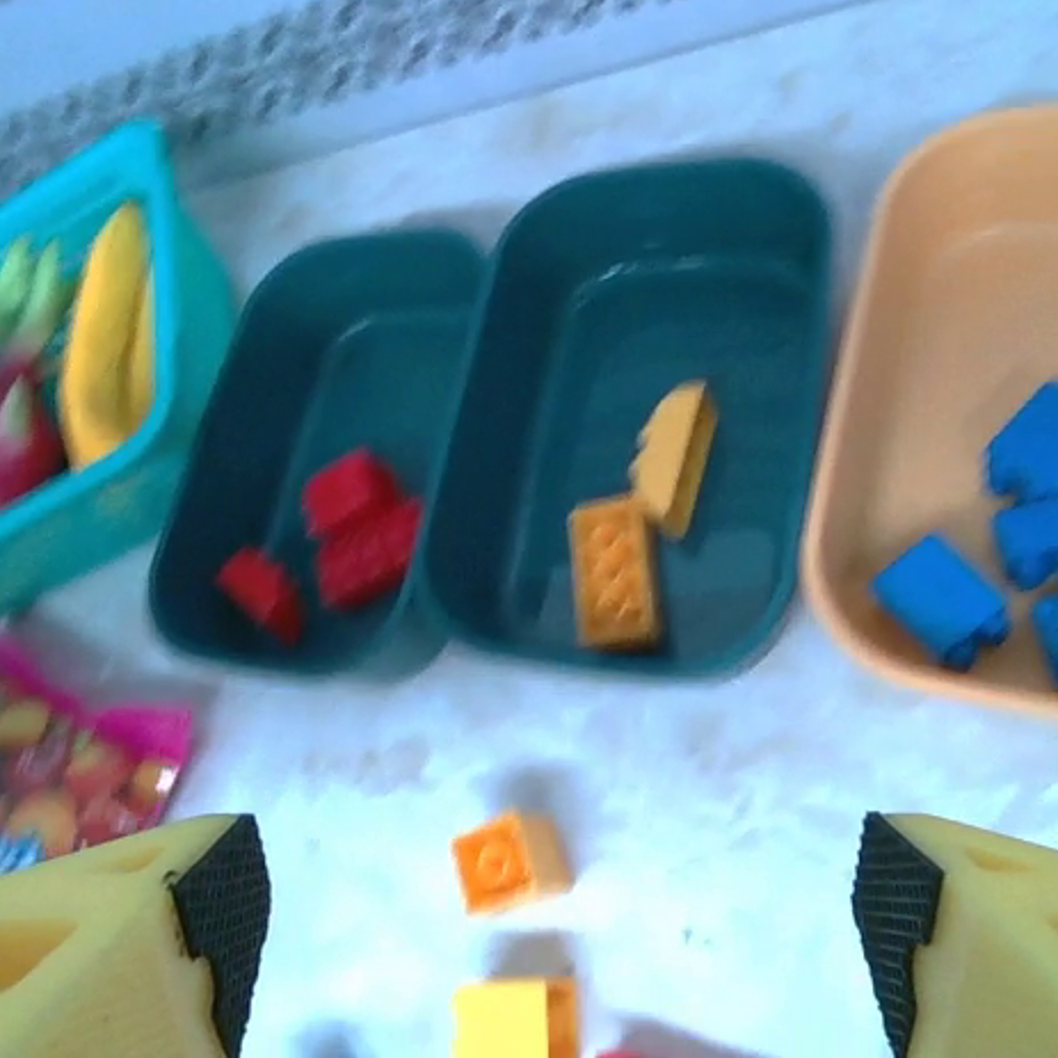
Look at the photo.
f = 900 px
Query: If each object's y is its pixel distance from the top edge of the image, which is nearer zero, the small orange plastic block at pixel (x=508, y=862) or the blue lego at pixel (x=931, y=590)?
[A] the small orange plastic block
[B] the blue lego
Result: [B]
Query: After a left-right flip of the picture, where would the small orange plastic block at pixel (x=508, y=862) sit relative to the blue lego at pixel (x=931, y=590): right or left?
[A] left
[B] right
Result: [B]
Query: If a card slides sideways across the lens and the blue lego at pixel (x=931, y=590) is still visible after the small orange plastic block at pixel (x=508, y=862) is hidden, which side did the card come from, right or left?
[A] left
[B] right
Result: [A]
